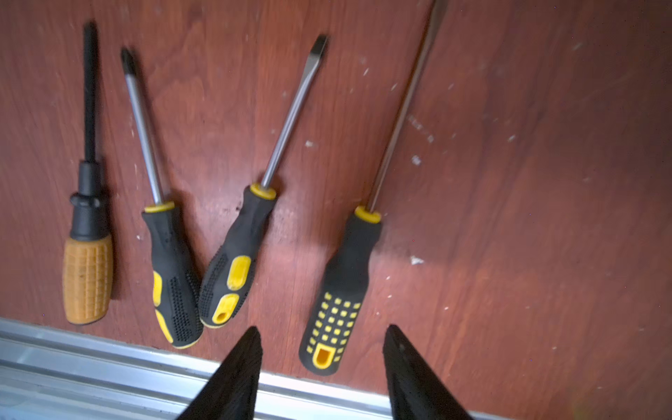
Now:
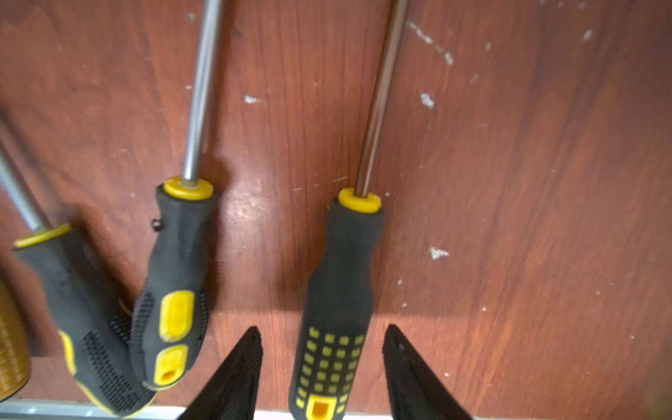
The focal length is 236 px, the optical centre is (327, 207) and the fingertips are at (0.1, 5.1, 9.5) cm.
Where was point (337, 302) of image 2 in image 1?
[347, 277]
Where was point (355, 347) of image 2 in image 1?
[353, 310]
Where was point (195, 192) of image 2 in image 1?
[267, 193]
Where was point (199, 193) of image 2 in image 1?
[269, 195]
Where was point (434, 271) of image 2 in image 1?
[412, 273]
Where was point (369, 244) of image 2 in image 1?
[371, 243]
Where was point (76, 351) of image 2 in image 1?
[164, 288]
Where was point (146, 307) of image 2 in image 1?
[221, 263]
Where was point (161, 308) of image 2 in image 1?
[231, 265]
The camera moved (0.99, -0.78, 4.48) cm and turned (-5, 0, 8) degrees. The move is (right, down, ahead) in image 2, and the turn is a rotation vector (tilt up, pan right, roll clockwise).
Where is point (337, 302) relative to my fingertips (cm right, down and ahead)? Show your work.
Match in image 1: (347, 277)
Lens distortion: small
With the camera's turn undone = (347, 277) rotated by (5, 0, -8) degrees = (355, 252)
Shift in y = 252 − 302 = -50 px
Pixels from centre = 252 − 207 = 45 px
Depth = (focal length × move down − pixels from centre × move ahead) ÷ shift = (236 × (-0.78) − 45 × 4.48) ÷ (-50) = (-184.08 − 201.6) ÷ (-50) = -385.68 ÷ (-50) = 7.7 cm
Right of the camera ≈ 0.3 cm
Down from the camera ≈ 2.9 cm
From the fingertips = (right, down, depth) − fingertips = (0.3, 2.9, 7.7) − (0.1, 5.1, 9.5) = (0.2, -2.2, -1.8) cm
Is that point where the fingertips would close? no
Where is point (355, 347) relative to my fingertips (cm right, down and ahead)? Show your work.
Match in image 1: (353, 310)
Lens distortion: small
With the camera's turn undone = (353, 310) rotated by (5, 0, -8) degrees = (364, 282)
Shift in y = 282 − 347 = -65 px
Pixels from centre = 282 − 207 = 75 px
Depth = (focal length × move down − pixels from centre × move ahead) ÷ shift = (236 × (-0.78) − 75 × 4.48) ÷ (-65) = (-184.08 − 336) ÷ (-65) = -520.08 ÷ (-65) = 8.0 cm
Right of the camera ≈ 0.9 cm
Down from the camera ≈ 4.4 cm
From the fingertips = (right, down, depth) − fingertips = (0.9, 4.4, 8.0) − (0.1, 5.1, 9.5) = (0.8, -0.7, -1.5) cm
Is that point where the fingertips would close? maybe
